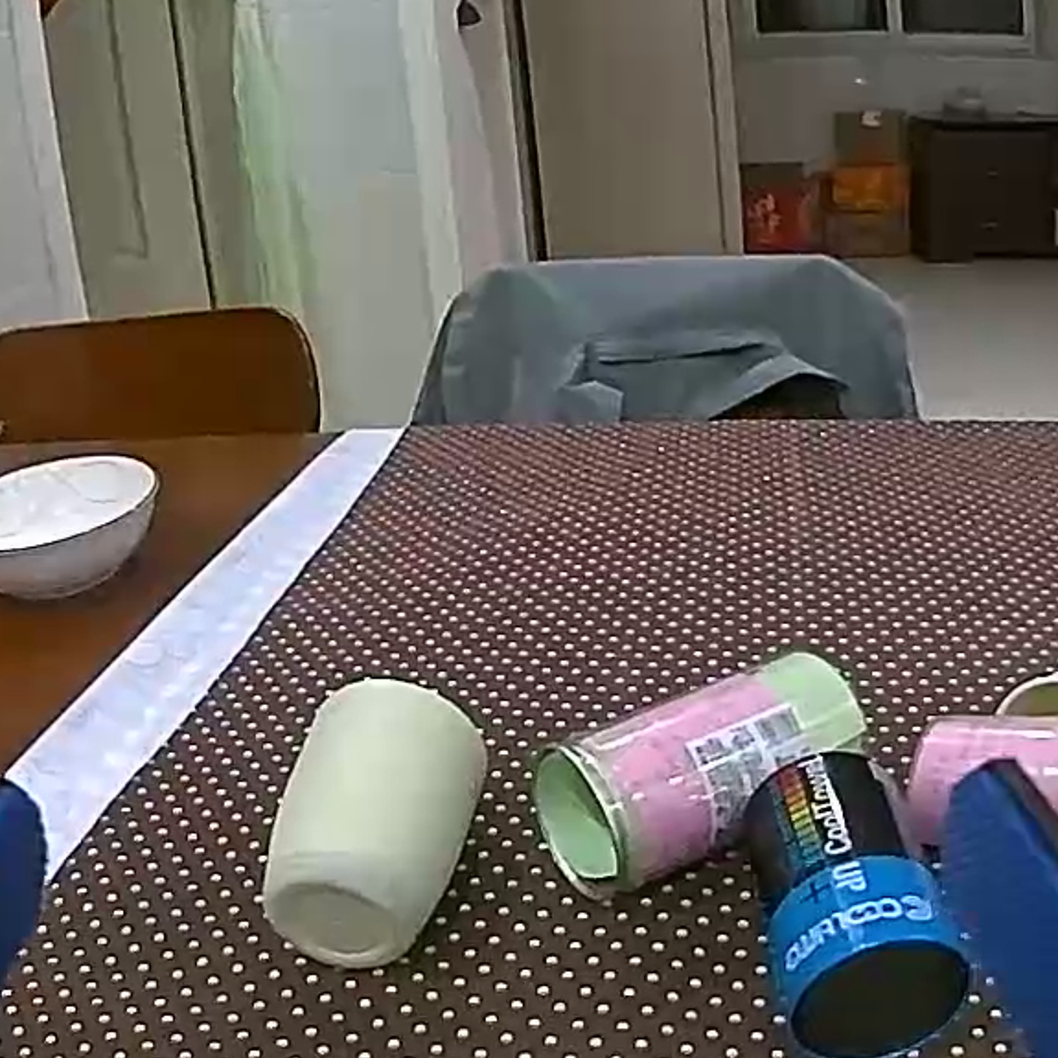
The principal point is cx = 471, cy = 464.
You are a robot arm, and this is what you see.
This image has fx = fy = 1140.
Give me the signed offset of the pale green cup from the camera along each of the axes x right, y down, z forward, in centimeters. [-3.9, 13.9, 39.8]
